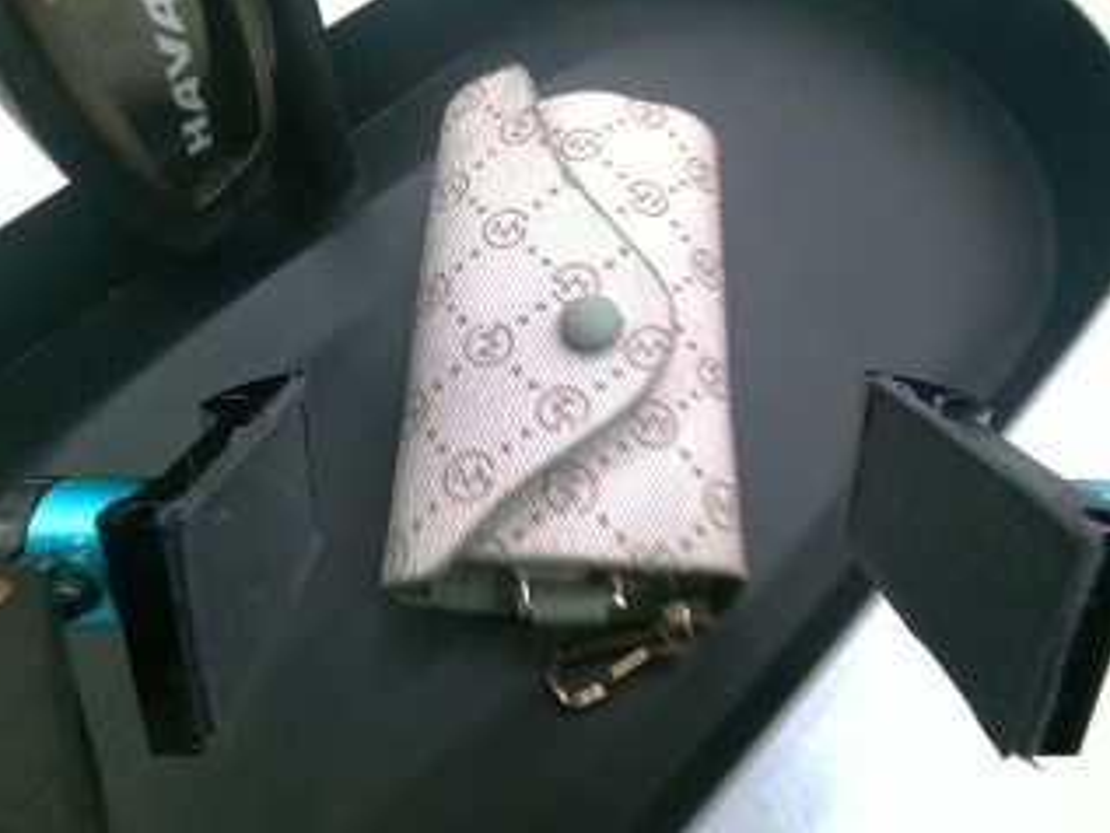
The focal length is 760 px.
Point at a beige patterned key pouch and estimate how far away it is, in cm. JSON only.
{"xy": [562, 502], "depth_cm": 12.2}
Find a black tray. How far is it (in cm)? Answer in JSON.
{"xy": [926, 117], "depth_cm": 19.2}
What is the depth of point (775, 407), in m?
0.16
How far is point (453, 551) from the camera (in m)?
0.12
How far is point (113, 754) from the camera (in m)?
0.13
